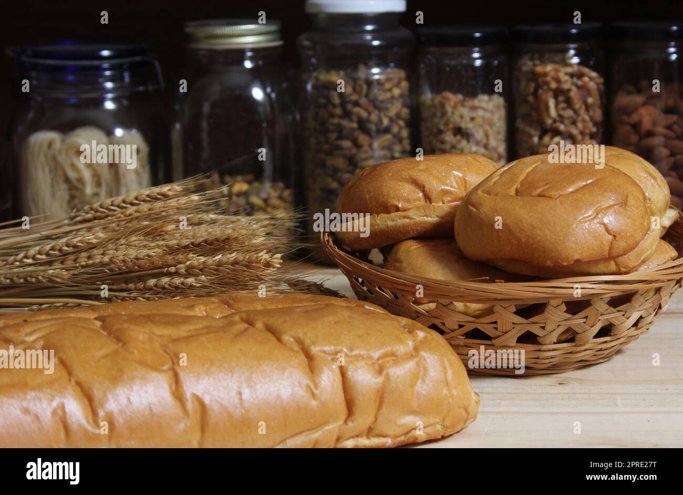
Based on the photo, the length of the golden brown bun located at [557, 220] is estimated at 4.6in.
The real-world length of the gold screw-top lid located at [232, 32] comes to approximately 2.7in.
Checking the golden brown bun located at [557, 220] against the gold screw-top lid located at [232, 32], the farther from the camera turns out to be the gold screw-top lid.
